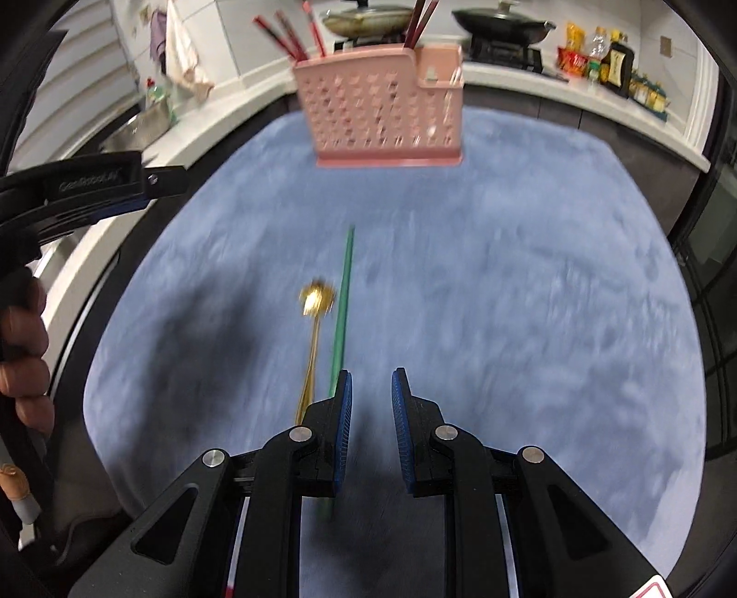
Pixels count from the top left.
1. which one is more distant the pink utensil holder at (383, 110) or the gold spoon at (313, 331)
the pink utensil holder
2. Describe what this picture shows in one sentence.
An open black gripper reaches over a blue table in a kitchen, where a gold spoon and a green chopstick lie in front of a pink perforated utensil holder, with a second gripper partly visible at the left.
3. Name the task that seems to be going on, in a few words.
Putting utensils into a holder
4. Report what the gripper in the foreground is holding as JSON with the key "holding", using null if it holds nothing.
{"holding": null}
